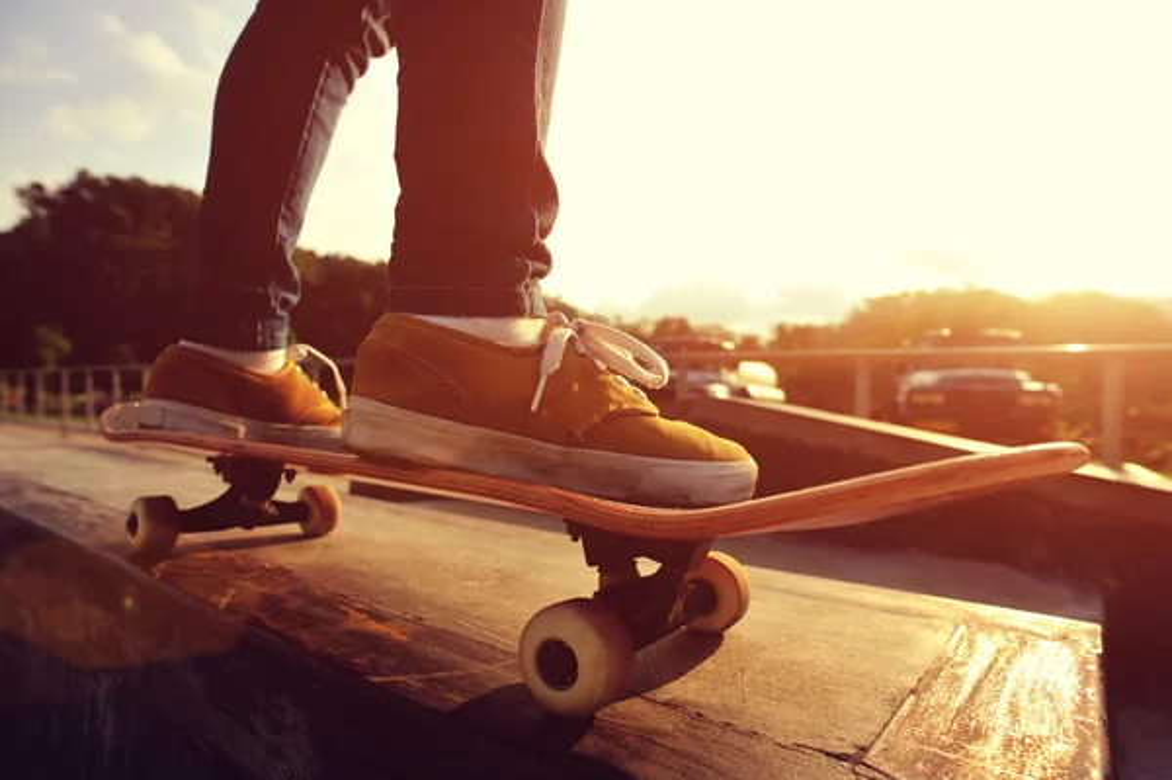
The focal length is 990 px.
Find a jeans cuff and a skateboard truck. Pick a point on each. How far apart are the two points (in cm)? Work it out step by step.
Jeans cuff: pixel (467, 302), depth ~ 69.4 cm
Skateboard truck: pixel (626, 616), depth ~ 62.1 cm
Difference in the image plane ~ 23.0 cm
Depth difference = 69.4 - 62.1 = 7.3 cm
Straight-line distance = sqrt(difference in the image plane**2 + depth difference**2) = sqrt(23.0**2 + 7.3**2) = 24.1 cm
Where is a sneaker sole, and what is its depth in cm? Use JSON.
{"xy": [542, 458], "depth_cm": 65.8}
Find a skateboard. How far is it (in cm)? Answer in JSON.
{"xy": [608, 536], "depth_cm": 64.7}
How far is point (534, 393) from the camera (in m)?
0.661
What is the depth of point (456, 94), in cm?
68.3
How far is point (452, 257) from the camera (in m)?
0.698
